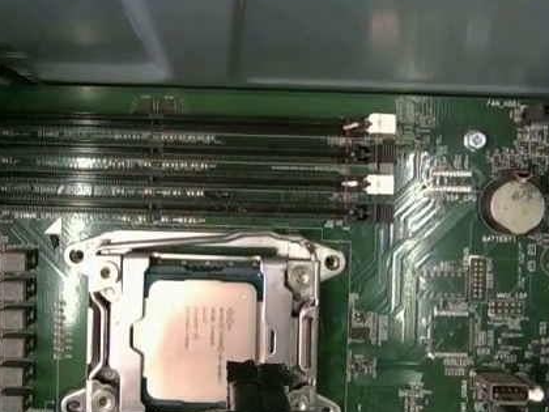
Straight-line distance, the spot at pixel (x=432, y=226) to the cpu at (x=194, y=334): 0.10m.
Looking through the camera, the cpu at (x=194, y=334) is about 0.18m away.
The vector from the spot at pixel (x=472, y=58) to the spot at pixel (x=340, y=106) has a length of 0.05m.
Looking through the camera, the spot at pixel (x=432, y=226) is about 0.20m away.
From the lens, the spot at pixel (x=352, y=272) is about 0.20m away.
